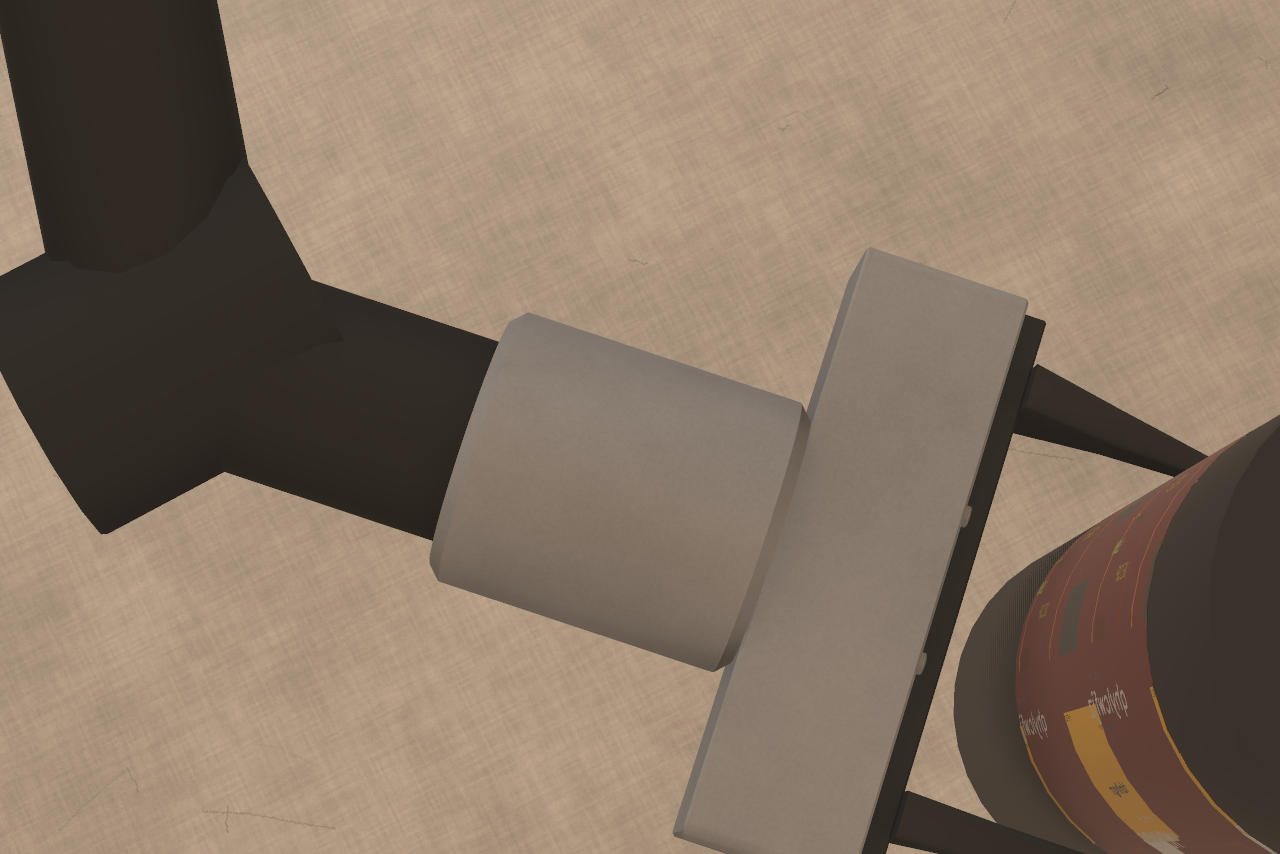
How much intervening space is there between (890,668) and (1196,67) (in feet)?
1.401

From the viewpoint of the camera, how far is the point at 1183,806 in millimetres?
462

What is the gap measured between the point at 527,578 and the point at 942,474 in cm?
9.3

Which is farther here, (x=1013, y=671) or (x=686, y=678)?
(x=686, y=678)

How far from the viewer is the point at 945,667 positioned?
2.803 feet

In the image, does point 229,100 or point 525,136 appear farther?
point 525,136

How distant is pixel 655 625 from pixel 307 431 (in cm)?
8.6

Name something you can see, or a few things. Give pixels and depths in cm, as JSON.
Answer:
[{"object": "bottle", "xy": [1140, 673], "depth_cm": 45.3}]

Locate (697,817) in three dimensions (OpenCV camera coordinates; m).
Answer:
(0.012, 0.083, 0.535)

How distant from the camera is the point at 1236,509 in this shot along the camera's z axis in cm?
41.1

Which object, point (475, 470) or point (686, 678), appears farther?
point (686, 678)

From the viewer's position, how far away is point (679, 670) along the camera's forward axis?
85.5cm

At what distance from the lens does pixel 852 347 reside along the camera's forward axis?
1.822ft

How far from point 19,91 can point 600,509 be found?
15.4 centimetres

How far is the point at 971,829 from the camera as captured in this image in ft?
1.787

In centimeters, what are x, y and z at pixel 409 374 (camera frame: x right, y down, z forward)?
(-5.0, -1.1, 54.2)

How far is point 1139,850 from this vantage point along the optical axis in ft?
1.725

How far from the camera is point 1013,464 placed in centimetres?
87.0
